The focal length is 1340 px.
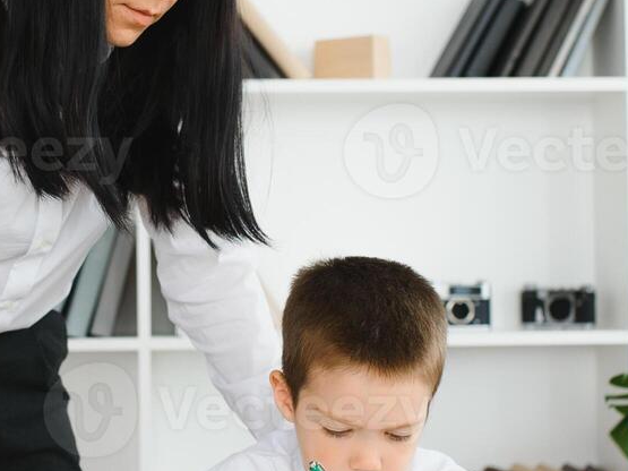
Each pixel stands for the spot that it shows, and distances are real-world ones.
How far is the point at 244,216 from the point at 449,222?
5.71ft

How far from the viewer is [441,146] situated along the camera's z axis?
3.23 meters

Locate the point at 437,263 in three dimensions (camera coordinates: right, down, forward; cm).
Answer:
(29, 6, 325)

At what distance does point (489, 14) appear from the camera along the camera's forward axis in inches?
120

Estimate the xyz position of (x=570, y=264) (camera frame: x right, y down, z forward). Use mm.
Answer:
(602, 66, 3269)

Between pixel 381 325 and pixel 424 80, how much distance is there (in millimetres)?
1569

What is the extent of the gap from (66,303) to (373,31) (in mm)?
991

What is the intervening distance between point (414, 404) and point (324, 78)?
1735mm

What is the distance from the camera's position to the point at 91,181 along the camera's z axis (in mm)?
1485

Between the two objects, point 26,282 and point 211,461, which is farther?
point 211,461

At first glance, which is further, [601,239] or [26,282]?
[601,239]

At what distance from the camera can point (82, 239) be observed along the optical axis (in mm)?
1612

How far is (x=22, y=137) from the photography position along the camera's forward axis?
4.66 feet

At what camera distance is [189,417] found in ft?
10.5

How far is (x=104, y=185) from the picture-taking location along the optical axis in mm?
1488

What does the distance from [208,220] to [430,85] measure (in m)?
1.43

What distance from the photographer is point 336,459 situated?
135 centimetres

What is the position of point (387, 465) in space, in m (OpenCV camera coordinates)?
(0.07, 0.23, 1.35)

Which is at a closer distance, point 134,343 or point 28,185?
point 28,185

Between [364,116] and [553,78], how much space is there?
1.53 ft

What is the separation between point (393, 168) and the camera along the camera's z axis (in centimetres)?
322
